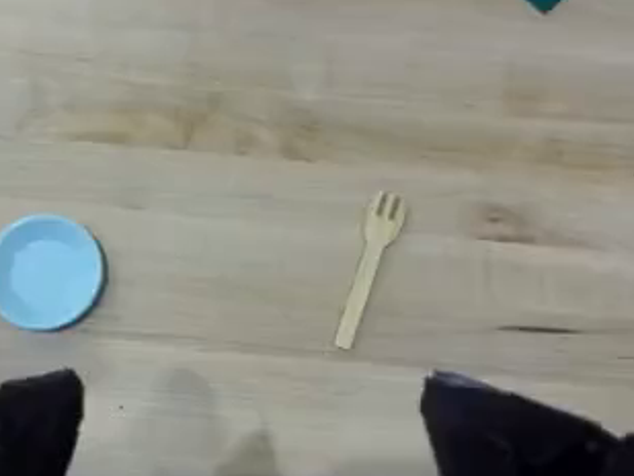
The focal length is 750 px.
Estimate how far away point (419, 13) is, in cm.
53.3
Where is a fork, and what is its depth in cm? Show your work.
Pixel: (370, 267)
Endpoints: (354, 343), (391, 194)
Apparent size = sqrt((391 - 354)^2 + (343 - 194)^2) = 154 px
Real size: about 10.5 cm
Distance from the camera = focal length * real size / apparent size = 750 * 10.5 / 154 = 51.1 cm
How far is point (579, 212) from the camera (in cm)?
50.3
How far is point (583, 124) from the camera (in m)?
0.515
